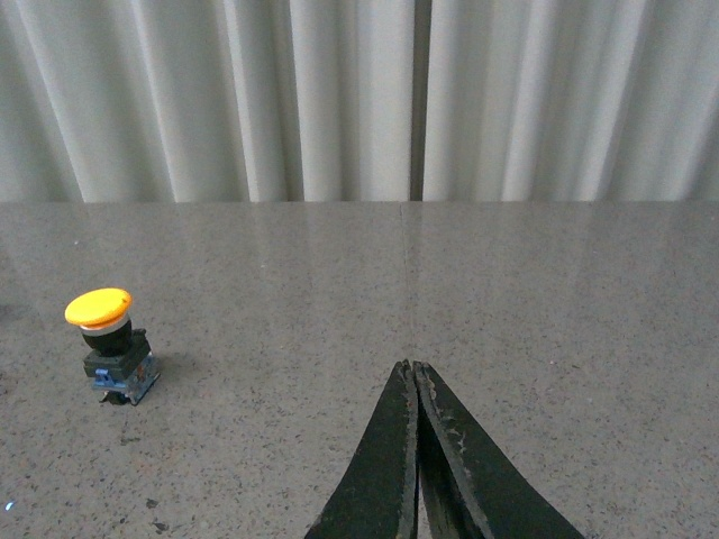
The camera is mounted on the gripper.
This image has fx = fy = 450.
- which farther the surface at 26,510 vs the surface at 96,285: the surface at 96,285
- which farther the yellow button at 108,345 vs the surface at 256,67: the surface at 256,67
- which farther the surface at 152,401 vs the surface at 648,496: the surface at 152,401
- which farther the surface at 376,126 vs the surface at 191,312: the surface at 376,126
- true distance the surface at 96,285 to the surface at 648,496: 49.8 cm
